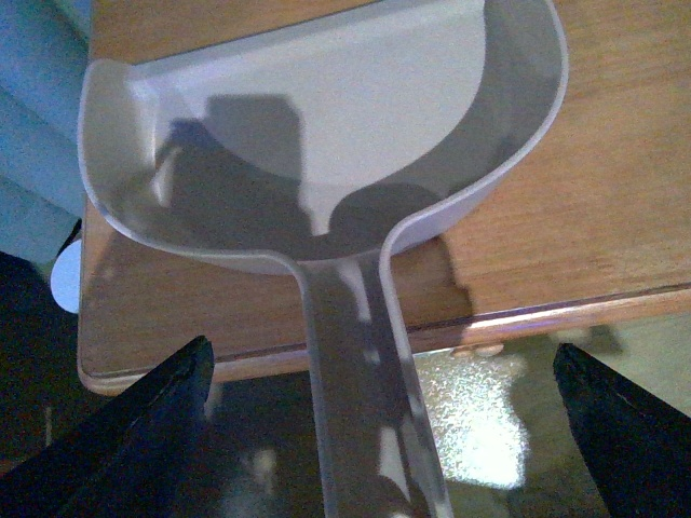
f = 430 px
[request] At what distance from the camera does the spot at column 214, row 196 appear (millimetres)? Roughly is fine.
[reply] approximately 228 mm
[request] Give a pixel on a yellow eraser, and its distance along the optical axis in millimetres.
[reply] not found
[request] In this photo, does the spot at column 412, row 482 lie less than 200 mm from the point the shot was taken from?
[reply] yes
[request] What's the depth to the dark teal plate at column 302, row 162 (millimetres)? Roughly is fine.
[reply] no dark teal plate visible
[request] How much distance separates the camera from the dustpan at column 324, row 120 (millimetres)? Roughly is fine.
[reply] approximately 233 mm
